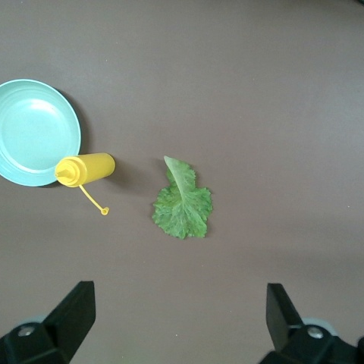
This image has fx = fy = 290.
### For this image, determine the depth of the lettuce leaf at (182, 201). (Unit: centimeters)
I'd say 56.5cm.

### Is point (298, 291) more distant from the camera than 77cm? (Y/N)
N.

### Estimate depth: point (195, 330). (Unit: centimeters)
It's roughly 62.6cm from the lens.

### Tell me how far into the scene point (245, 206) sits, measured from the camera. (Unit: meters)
That's 0.574m.

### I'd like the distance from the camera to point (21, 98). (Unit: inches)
The depth is 22.7in.

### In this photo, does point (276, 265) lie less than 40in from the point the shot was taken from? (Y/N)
Y.

